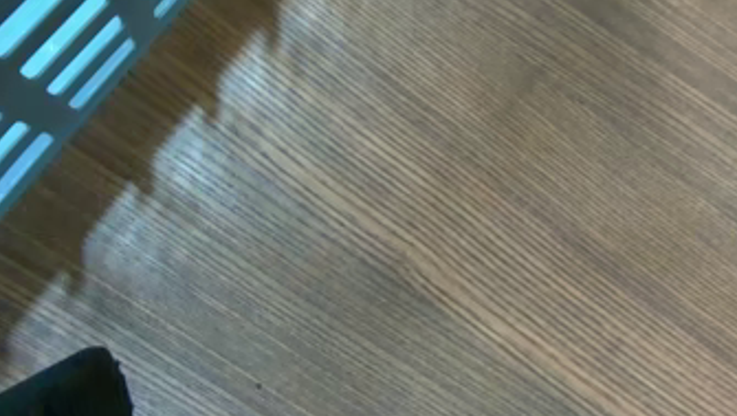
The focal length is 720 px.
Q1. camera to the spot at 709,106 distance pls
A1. Estimated at 28.8cm.

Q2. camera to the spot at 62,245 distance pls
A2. Estimated at 27.4cm.

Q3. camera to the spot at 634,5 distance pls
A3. Estimated at 29.2cm.

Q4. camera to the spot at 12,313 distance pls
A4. Estimated at 27.1cm.

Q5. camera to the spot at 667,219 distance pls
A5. Estimated at 28.3cm.

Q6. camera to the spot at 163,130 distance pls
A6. Estimated at 27.9cm.

